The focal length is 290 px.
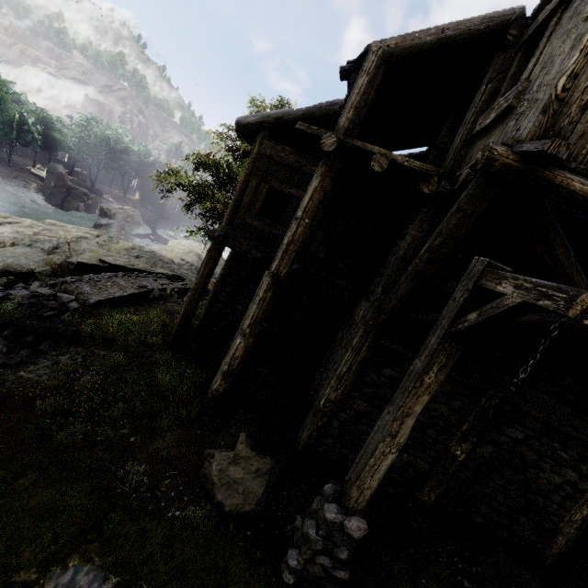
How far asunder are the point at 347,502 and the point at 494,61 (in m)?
7.31

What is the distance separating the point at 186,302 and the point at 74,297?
551 cm

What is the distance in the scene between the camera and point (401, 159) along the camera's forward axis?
527 centimetres

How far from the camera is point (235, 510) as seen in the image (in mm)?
4574

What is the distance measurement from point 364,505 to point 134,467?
3666 millimetres

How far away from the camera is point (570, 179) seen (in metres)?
3.02

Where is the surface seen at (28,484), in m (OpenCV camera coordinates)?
(-3.63, 2.60, 4.01)

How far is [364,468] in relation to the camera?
3725 millimetres

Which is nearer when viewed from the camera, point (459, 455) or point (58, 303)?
point (459, 455)

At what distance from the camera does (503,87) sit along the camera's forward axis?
14.9 ft

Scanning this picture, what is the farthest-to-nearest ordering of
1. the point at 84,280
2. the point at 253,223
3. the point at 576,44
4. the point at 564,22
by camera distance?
the point at 84,280 → the point at 253,223 → the point at 564,22 → the point at 576,44

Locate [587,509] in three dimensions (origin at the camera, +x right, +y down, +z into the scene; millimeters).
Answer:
(5394, 3959, 5402)

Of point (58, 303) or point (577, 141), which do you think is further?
point (58, 303)

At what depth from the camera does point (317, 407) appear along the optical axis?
20.3 feet

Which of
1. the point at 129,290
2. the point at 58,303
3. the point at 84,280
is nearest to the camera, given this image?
the point at 58,303

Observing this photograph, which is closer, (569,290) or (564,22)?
(569,290)

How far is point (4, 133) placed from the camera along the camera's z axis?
37.3m

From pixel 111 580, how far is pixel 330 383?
417cm

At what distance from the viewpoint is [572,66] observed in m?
2.96

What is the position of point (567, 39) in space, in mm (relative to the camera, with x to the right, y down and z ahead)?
(2776, -2580, 2986)

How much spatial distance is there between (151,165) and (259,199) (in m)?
63.8

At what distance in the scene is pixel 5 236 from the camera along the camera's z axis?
51.9 ft

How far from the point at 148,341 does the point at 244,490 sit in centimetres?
654
